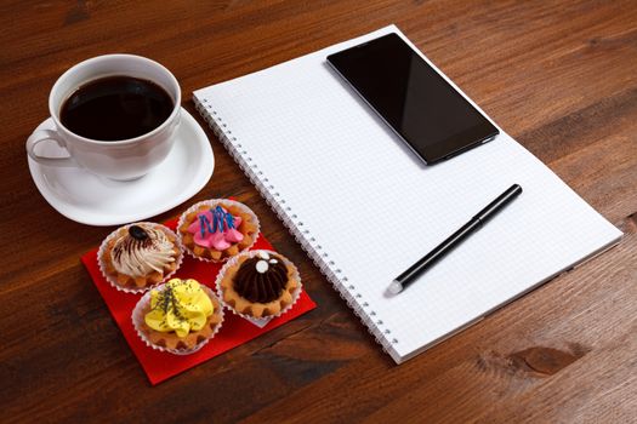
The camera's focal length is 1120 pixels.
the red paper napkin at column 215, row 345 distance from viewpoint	83 centimetres
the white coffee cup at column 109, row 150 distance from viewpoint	84 centimetres
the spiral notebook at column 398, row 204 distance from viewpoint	92 centimetres
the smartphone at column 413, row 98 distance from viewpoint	98 centimetres
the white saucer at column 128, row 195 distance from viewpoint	89 centimetres
